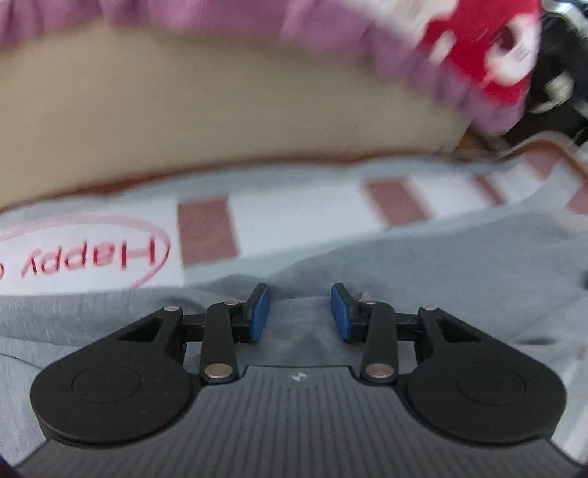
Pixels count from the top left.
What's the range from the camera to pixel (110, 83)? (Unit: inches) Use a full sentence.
The distance between the lens and pixel (110, 83) is 5.6 inches.
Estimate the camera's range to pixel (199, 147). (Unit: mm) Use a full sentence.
The z-distance from the camera to pixel (199, 147) is 220 millimetres.
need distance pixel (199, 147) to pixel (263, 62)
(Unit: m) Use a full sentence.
Pixel (199, 147) and pixel (263, 62) are 0.091 metres apart.
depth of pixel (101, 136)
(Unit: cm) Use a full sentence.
From where the picture was taken, pixel (101, 136) is about 17.0 centimetres away.
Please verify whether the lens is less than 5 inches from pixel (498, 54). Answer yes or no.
no
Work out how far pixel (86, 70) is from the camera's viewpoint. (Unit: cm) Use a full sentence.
Seen from the camera, pixel (86, 70) lies at a depth of 12.4 centimetres.
